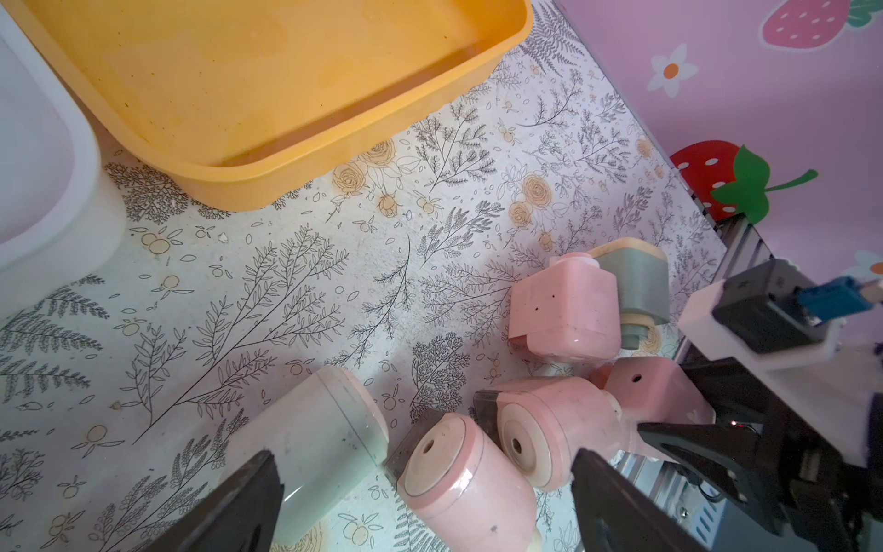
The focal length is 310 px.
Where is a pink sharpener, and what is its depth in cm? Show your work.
Location: (470, 496)
Endpoints: (428, 526), (504, 455)
Span in the image = √((504 - 428)² + (526 - 455)²) = 104 px
Real span ≈ 5.2 cm
Distance = focal length · real span / span in the image = 310 · 5.2 / 104 = 15.5 cm
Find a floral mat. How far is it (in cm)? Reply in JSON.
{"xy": [286, 295], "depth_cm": 22.2}
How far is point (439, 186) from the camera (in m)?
0.286
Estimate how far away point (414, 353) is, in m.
0.244
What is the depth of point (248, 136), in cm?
23.5
